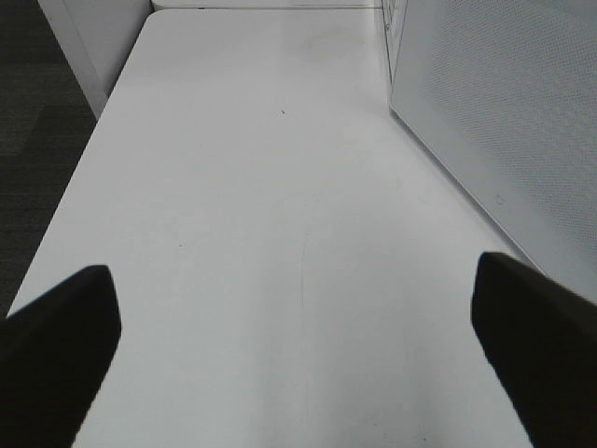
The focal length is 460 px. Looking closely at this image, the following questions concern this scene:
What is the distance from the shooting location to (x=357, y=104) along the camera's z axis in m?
0.55

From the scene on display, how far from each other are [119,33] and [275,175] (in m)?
0.33

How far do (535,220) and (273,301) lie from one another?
22.5 cm

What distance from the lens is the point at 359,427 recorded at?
1.080 ft

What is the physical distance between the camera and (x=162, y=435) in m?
0.33

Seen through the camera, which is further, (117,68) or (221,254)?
(117,68)

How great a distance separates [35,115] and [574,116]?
1.79 metres

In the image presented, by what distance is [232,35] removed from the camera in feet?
2.16

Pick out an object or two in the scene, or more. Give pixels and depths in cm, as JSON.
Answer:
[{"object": "table", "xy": [234, 187], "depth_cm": 47.8}]

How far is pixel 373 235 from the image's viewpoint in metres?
0.43

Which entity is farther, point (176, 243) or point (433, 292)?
point (176, 243)

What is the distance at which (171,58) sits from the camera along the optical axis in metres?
0.63

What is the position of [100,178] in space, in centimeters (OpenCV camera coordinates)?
(-20.9, -2.6, 49.2)

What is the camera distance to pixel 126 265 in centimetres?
42.2

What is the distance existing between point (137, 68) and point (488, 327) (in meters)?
0.60

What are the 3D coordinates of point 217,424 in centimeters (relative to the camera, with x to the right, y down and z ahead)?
(-5.7, 15.9, 33.5)

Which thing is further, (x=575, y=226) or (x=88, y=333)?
(x=575, y=226)

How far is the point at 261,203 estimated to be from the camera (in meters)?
0.46
